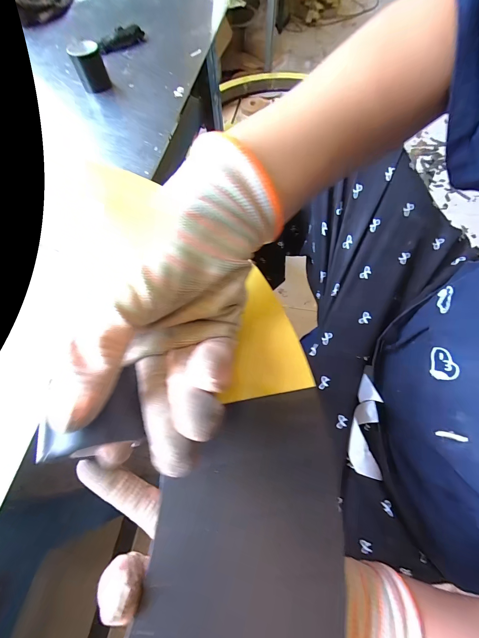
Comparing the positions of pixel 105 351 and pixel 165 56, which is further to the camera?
pixel 165 56

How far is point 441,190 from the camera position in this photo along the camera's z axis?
3.999 ft

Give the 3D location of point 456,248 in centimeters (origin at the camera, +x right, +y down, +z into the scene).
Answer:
(27.7, -9.1, 34.9)

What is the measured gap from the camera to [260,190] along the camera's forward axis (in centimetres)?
14.2

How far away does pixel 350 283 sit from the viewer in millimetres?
353

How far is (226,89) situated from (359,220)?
161.1cm

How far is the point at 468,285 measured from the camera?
22.7 centimetres

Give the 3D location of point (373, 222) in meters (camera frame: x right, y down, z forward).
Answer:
(0.168, -0.121, 0.344)

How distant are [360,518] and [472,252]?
0.34 metres

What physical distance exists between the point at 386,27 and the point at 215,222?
19.4cm

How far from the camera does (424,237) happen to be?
34.3 centimetres

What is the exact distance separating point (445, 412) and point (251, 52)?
8.161 feet

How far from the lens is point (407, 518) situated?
0.28 metres

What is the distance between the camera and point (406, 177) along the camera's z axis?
13.52 inches

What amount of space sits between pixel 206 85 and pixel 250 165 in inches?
28.65

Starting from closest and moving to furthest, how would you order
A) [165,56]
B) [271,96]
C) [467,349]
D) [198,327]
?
[198,327] < [467,349] < [165,56] < [271,96]

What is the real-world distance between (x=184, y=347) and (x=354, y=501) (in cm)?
29.7

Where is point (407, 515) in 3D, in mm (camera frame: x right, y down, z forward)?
(174, 204, 283)

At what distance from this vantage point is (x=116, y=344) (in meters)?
0.12

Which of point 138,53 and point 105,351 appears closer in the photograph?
point 105,351

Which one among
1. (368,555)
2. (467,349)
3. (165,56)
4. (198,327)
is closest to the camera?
(198,327)

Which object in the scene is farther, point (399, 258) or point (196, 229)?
point (399, 258)

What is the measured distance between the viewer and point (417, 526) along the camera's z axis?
0.28 metres
